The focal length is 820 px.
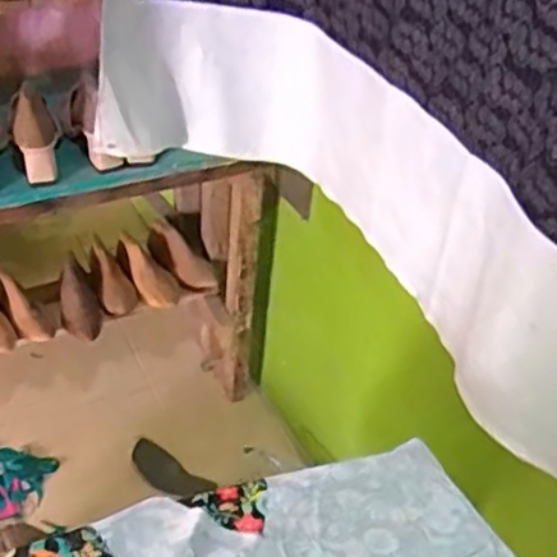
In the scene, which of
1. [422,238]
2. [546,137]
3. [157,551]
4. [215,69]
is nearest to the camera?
[157,551]

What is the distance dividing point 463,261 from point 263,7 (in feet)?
1.777

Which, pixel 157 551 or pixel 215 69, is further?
pixel 215 69

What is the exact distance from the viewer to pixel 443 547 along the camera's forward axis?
2.223ft

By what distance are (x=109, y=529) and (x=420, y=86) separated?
0.634 metres

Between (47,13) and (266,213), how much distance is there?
0.501m

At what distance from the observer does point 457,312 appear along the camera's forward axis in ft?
3.197

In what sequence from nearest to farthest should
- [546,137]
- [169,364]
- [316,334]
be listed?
1. [546,137]
2. [316,334]
3. [169,364]

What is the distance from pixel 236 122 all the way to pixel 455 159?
45.9 cm

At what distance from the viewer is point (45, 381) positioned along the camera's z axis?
5.545 feet

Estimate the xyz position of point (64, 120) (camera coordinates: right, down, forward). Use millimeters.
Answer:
(-353, -258, 1360)

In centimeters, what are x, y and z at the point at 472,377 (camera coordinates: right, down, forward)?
(20.7, 11.1, 93.4)

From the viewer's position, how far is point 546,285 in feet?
2.650

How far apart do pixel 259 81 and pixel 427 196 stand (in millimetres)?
395

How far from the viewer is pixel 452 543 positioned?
0.683 m

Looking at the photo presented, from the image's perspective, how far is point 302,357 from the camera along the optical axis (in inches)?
63.13

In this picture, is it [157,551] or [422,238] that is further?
[422,238]

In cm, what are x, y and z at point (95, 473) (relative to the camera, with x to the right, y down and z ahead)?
(-36.0, 38.4, 156.2)

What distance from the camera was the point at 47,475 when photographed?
5.010ft

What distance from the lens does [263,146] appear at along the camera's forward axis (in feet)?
4.443

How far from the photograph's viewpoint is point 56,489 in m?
1.513

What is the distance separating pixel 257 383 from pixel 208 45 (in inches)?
27.68

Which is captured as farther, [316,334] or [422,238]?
[316,334]
